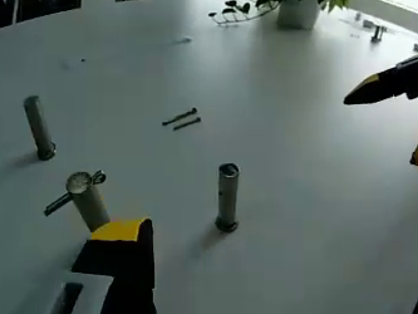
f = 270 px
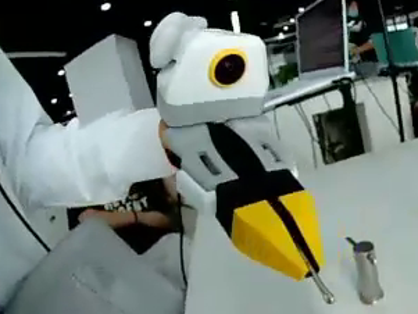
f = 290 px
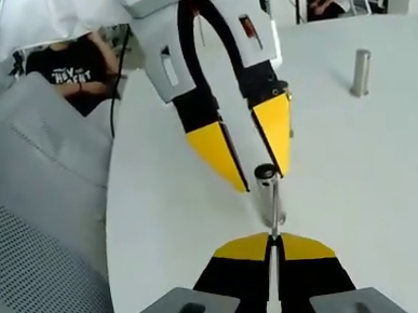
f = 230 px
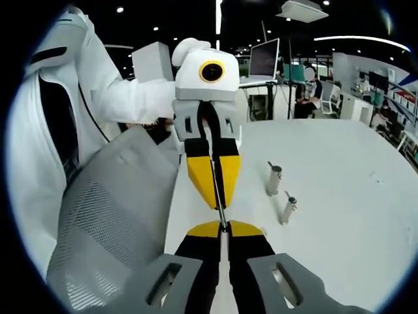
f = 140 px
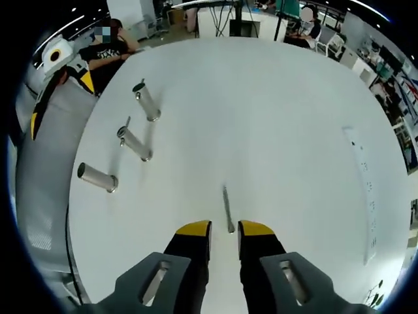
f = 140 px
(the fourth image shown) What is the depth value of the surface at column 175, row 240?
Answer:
Maybe 20.7cm.
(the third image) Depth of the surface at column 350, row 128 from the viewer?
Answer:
Looks like 21.8cm.
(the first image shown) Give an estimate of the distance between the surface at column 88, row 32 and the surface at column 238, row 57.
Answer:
About 41.9cm apart.
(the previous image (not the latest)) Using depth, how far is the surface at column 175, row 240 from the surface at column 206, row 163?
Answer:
It comes to 17.6cm.
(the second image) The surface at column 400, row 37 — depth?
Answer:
About 149.2cm.
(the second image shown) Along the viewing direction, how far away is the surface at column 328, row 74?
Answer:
The surface at column 328, row 74 sits about 75.5cm away.
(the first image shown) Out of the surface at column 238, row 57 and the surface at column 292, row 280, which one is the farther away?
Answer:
The surface at column 238, row 57 is the farther one.
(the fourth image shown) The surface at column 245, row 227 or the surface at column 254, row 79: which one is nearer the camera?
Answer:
The surface at column 245, row 227 is the nearer one.
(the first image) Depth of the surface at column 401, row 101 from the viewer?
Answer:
I'd estimate 40.3cm.
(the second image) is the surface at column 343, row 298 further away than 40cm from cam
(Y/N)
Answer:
N.
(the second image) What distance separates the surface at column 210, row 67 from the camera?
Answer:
Close to 18.6cm.
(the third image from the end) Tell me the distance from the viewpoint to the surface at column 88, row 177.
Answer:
Its depth is about 27.2cm.
